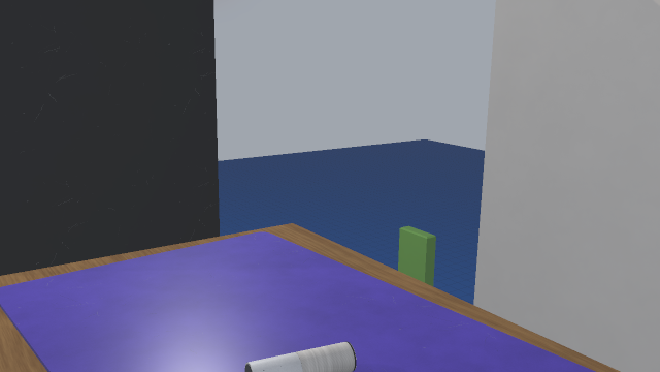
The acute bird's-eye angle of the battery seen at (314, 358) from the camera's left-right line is 25 degrees.
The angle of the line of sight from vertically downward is 77 degrees.
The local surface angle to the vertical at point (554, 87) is 0 degrees.
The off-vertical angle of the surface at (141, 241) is 0 degrees.
